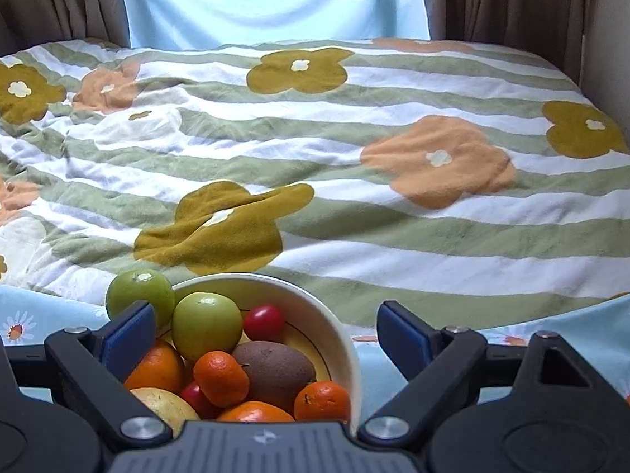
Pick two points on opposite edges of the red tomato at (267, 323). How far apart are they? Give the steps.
True size ≈ 3.3 cm
Endpoints: (243, 322), (286, 324)
Size in the image = √((286 - 243)² + (324 - 322)²) = 43 px
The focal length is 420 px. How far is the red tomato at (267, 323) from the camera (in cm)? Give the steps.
Depth = focal length · true size / size in the image = 420 · 3.3 / 43 = 32.2 cm
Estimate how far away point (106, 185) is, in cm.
86.6
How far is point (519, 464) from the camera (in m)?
0.04
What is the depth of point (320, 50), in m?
1.09
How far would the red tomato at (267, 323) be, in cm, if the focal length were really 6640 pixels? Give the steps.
Depth = focal length · true size / size in the image = 6640 · 3.3 / 43 = 509.6 cm
